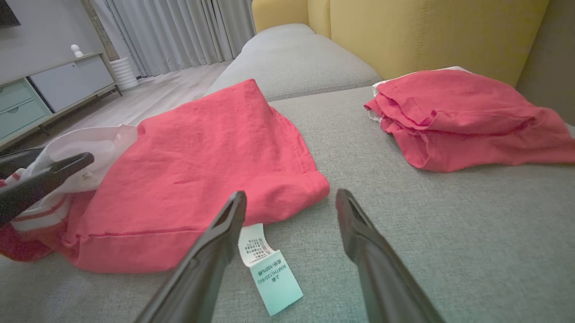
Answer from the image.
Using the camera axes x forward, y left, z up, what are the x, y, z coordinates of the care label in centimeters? (14.8, 1.6, -5.5)
